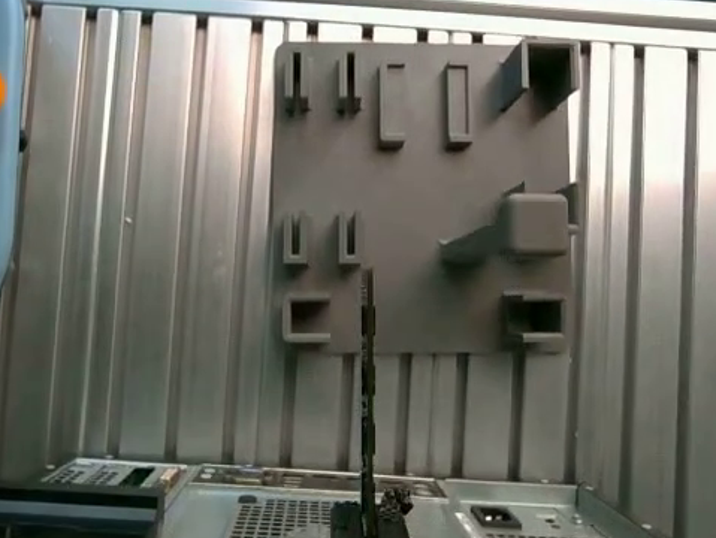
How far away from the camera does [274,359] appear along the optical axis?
1.320 feet

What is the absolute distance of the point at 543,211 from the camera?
0.904ft

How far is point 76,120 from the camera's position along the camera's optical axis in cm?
40.6

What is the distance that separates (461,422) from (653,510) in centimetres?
14.8

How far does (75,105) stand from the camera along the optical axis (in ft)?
1.326

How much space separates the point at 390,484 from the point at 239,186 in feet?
0.735

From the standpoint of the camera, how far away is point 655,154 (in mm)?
433

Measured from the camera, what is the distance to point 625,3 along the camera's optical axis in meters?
0.439

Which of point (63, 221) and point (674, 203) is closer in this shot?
point (63, 221)

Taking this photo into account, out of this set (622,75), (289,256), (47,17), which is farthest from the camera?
(622,75)

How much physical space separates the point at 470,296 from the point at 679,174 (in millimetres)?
178

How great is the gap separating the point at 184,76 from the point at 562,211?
0.908 ft

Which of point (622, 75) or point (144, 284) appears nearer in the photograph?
point (144, 284)

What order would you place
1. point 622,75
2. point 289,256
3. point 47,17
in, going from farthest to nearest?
point 622,75
point 47,17
point 289,256

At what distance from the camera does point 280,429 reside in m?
0.400

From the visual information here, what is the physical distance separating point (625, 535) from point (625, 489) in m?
0.087

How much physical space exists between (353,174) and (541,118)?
0.138m

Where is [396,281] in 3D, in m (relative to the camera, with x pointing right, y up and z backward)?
(0.026, -0.009, -0.407)

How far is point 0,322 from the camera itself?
39.0 centimetres

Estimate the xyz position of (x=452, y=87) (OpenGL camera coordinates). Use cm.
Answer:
(6.4, 12.4, -41.1)

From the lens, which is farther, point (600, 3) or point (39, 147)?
point (600, 3)

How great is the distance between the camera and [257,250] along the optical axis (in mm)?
406

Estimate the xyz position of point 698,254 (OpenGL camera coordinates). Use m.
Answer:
(0.242, 0.010, -0.430)
